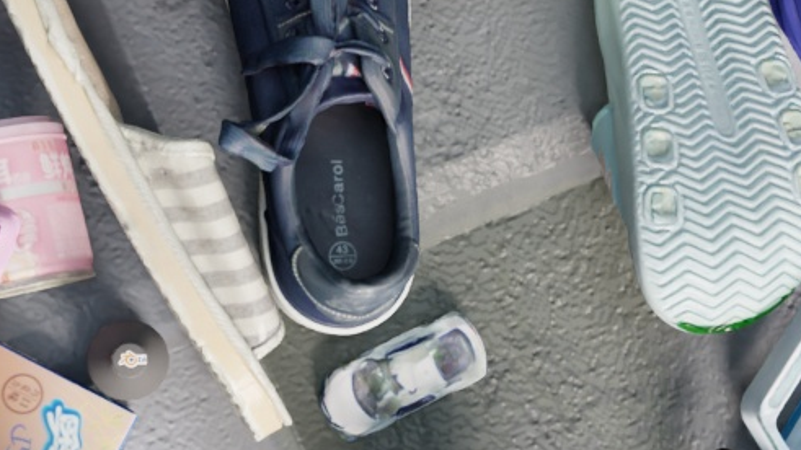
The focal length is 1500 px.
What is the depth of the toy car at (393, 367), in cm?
75.7
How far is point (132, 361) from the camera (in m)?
0.670
